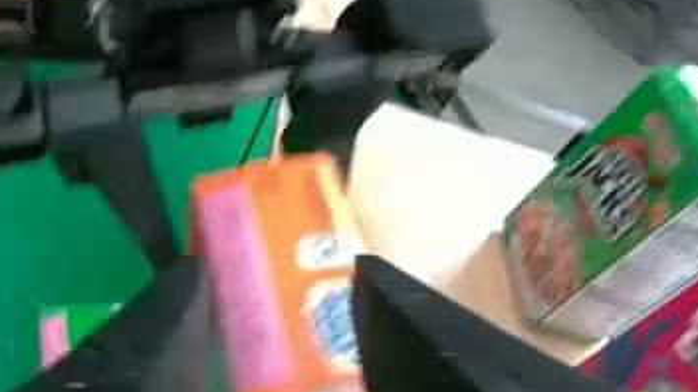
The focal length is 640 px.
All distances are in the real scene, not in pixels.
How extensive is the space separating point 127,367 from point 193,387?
0.069 ft

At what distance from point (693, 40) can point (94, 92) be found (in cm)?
382.9

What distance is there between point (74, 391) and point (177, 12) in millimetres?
141

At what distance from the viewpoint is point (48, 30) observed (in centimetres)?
51.9

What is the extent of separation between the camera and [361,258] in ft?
0.346

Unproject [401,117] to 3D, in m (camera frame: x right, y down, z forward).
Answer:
(0.032, -0.052, 0.433)

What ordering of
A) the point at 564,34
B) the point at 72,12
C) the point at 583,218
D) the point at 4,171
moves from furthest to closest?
1. the point at 564,34
2. the point at 72,12
3. the point at 4,171
4. the point at 583,218

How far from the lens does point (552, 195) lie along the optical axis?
360 millimetres

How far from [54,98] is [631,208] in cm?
24.9

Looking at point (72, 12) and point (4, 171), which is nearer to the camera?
point (4, 171)

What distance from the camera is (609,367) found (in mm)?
286

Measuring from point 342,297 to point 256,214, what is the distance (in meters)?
0.030

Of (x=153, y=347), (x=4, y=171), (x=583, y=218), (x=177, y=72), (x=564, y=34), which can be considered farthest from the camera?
(x=564, y=34)

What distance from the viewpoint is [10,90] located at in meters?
0.171

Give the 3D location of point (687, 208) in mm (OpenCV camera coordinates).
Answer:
(133, 5, 285)

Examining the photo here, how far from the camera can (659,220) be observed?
29.5cm

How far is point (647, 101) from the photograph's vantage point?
1.055 ft

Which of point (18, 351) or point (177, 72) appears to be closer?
point (177, 72)

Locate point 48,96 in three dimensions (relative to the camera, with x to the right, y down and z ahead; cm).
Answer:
(-9.0, -3.0, 18.1)

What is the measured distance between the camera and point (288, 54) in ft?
0.688

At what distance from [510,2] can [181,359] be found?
3.310 metres

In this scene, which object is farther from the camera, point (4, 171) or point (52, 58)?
point (52, 58)

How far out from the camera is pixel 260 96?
0.729 feet
